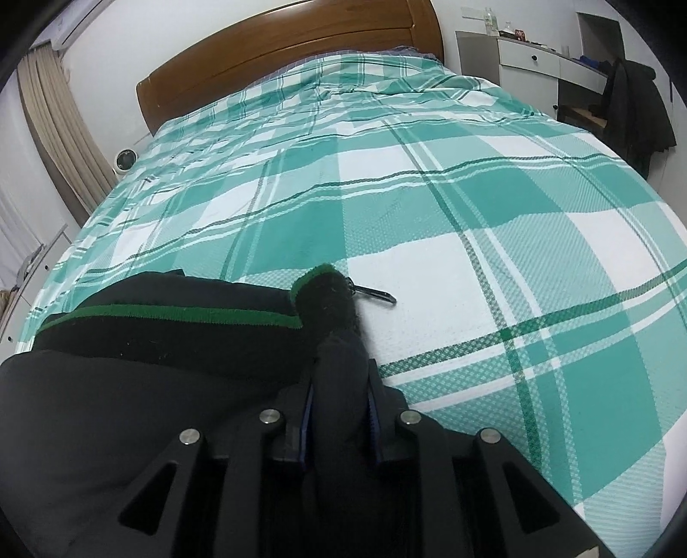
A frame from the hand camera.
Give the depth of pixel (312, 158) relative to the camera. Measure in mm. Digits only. 302
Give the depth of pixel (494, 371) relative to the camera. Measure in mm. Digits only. 106
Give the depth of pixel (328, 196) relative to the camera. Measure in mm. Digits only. 229
